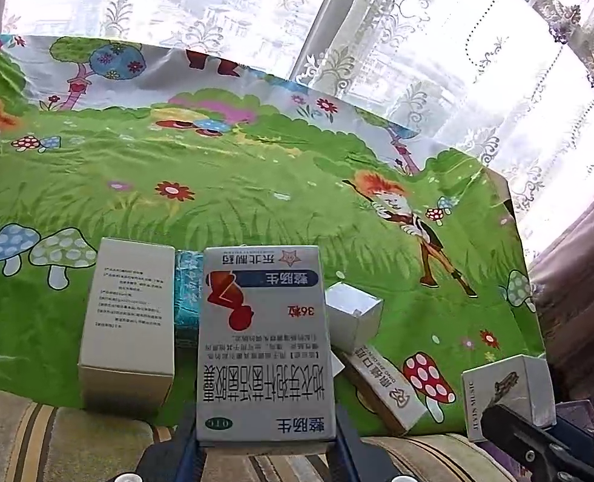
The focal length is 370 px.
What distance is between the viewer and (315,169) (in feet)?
1.773

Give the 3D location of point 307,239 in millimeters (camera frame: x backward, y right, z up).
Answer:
(-392, 11, 1)

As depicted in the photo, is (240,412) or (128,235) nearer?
(240,412)

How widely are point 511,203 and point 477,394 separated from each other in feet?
1.541

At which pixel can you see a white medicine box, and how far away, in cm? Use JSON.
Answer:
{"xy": [264, 343], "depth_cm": 10.4}

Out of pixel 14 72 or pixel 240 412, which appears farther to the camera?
pixel 14 72

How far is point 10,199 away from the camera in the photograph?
276 millimetres

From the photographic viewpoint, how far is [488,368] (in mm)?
169

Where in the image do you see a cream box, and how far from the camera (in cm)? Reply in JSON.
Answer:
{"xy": [129, 332], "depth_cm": 17.1}

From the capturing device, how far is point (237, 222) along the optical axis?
1.215ft

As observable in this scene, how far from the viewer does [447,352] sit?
35.4 centimetres

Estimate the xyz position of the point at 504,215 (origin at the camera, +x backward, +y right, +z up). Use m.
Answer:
(-0.525, 0.326, 0.054)

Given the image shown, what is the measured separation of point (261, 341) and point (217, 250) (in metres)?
0.036

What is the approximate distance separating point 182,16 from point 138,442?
0.687m

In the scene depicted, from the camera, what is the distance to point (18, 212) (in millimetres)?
268

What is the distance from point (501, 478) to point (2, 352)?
14.01 inches

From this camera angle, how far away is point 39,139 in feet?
1.185

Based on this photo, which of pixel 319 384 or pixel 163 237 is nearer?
pixel 319 384

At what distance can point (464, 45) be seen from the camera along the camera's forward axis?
2.176 feet
